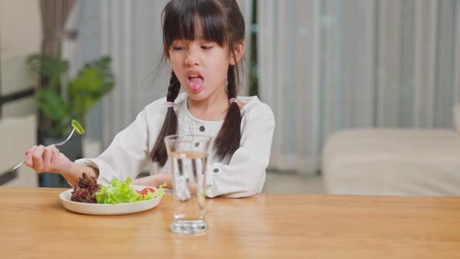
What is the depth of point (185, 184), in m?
1.460
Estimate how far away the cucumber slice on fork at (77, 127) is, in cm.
165.2
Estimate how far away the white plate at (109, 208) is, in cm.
158.4
